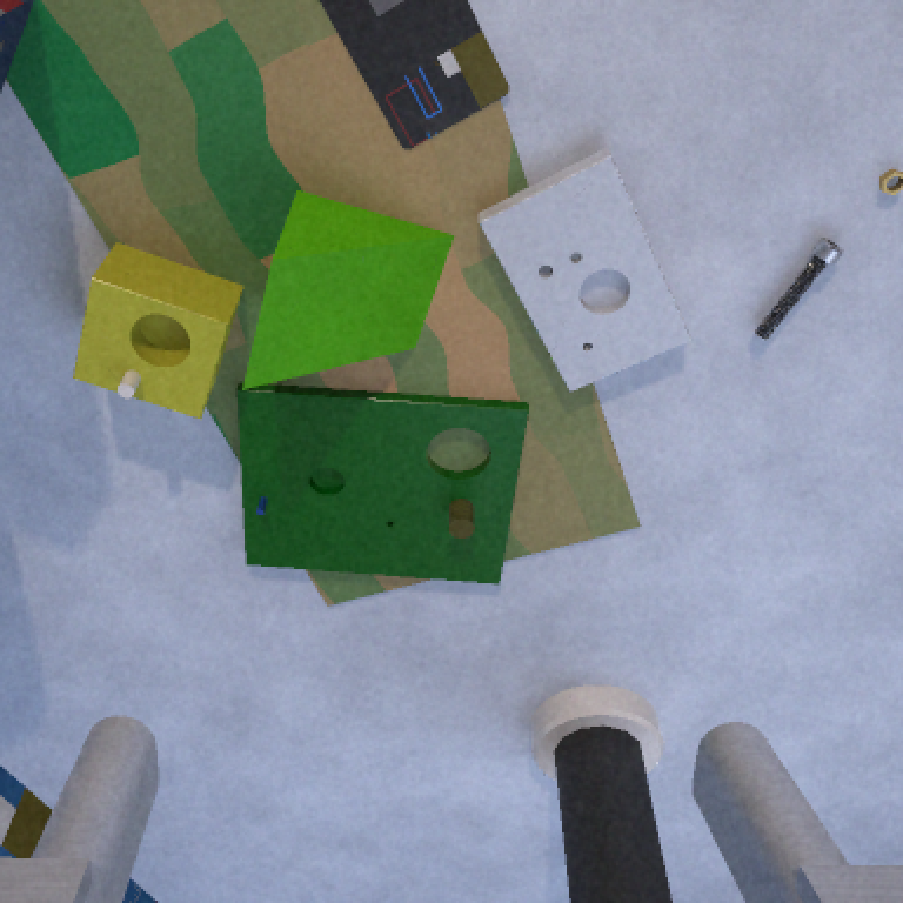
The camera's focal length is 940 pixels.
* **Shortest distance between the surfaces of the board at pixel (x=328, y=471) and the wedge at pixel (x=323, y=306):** 29 mm
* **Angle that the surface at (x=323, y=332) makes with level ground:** 45 degrees
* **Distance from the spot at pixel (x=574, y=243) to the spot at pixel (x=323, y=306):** 123 mm
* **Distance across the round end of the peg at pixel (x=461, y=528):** 15 mm
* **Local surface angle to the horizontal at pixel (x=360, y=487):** 0 degrees
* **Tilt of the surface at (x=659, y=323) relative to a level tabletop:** 0 degrees
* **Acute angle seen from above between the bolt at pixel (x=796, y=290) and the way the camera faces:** 27 degrees
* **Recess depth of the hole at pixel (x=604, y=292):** 7 mm
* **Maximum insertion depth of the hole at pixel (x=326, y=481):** 7 mm
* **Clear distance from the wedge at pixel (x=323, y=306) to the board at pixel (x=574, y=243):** 15 mm
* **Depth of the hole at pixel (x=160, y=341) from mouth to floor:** 16 mm
